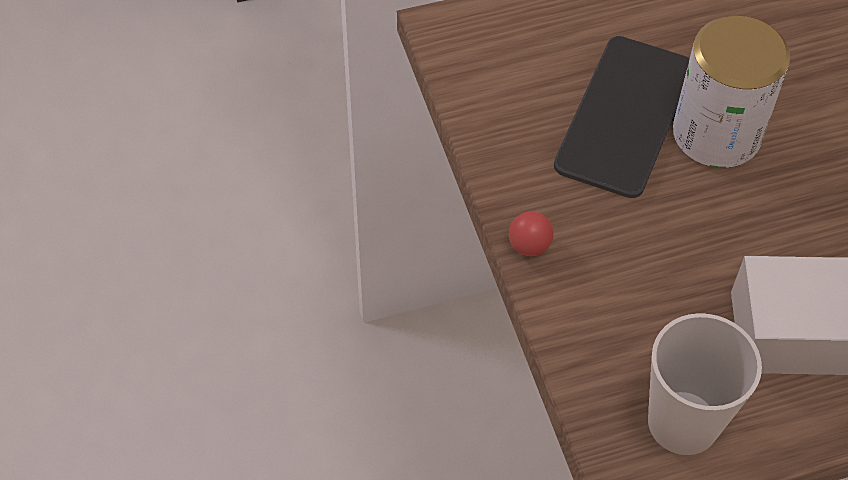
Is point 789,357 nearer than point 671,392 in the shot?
No

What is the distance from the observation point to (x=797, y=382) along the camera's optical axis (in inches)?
40.57

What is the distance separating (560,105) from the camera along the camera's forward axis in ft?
3.848

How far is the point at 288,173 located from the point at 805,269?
1.236 meters

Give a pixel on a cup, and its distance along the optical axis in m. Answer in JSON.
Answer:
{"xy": [700, 376], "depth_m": 1.001}

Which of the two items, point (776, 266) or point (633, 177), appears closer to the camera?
point (776, 266)

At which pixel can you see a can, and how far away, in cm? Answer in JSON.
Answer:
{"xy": [730, 91], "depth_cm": 105.4}

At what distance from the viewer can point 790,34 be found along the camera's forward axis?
1.219 metres

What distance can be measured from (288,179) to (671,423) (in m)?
1.265

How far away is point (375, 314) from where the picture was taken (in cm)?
199.3

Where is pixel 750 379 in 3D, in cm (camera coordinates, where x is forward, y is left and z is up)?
(93.9, -22.2, -9.5)

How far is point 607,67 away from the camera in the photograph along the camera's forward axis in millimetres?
1186

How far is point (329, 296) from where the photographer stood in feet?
6.650

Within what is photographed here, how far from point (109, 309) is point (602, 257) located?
1102 millimetres

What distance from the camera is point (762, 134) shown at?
3.667 ft

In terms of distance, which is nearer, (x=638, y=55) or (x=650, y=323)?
(x=650, y=323)

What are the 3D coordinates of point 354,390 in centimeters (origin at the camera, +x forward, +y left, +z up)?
(194.3, 9.8, -21.1)

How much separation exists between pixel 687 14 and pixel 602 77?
11.5 cm

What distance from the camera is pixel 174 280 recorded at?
204.0 centimetres
